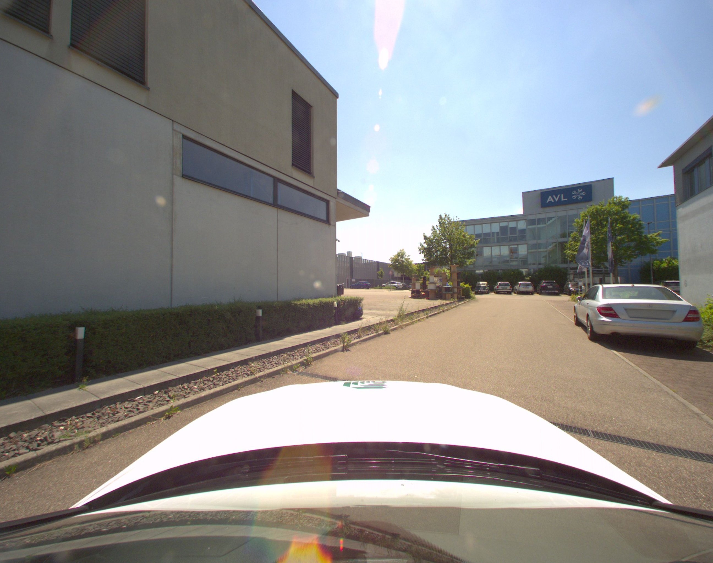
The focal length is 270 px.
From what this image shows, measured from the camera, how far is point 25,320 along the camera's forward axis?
139 inches

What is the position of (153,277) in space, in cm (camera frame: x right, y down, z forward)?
(-422, -5, 540)

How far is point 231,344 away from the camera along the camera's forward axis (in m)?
5.54

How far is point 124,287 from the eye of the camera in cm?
500

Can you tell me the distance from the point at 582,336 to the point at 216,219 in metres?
10.1

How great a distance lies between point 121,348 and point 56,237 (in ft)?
6.98

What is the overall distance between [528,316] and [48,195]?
1469cm

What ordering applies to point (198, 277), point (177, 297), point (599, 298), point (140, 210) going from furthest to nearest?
point (599, 298) > point (198, 277) > point (177, 297) > point (140, 210)

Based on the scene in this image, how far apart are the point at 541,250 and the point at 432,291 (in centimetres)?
2595

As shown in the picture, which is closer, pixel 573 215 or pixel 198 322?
pixel 198 322

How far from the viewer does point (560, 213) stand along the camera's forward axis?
123ft

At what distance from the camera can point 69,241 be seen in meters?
4.40

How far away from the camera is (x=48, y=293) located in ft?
13.8

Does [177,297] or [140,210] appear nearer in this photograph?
[140,210]

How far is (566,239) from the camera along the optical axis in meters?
37.0

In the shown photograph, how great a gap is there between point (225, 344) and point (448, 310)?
1224 centimetres

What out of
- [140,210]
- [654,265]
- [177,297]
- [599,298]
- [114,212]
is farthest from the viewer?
[654,265]

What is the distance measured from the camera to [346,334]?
247 inches

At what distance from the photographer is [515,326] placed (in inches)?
361

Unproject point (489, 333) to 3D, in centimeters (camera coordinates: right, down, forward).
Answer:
(381, 158, 797)

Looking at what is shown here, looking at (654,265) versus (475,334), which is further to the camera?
(654,265)

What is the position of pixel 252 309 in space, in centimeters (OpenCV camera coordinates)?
(-244, 65, 596)

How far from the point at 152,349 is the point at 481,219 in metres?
44.8
